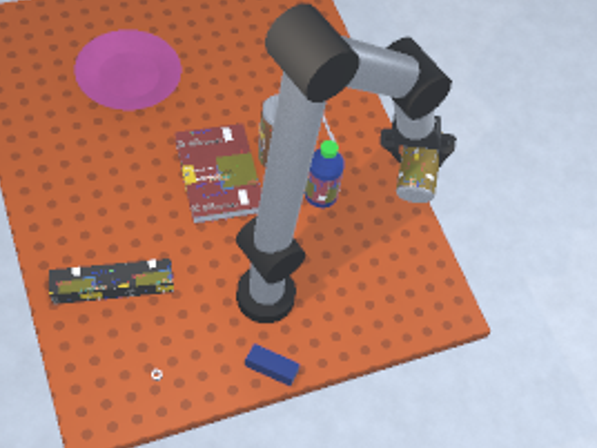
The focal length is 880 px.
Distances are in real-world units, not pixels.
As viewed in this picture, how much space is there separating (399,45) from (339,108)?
56.9cm

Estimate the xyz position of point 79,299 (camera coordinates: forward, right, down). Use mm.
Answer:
(1508, -367, 128)

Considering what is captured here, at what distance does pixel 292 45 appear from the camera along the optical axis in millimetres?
1018

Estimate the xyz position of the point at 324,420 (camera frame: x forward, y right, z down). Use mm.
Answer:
(2278, 66, 511)

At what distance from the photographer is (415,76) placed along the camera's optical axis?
1.187 metres

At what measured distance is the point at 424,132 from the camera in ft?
4.376

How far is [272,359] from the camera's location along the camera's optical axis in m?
1.452

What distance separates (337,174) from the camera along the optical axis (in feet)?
5.160

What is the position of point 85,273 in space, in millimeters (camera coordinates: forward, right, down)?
(1502, -354, 83)

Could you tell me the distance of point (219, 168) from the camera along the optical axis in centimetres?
165.5

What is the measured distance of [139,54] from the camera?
180.4 cm

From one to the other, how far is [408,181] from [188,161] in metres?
0.433

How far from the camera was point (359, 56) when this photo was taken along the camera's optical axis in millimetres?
1077

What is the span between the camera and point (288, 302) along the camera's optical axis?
1.507m

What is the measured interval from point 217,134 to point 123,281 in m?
0.357

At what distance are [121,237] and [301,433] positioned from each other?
901 mm

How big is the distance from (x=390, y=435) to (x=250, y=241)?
108.5 centimetres
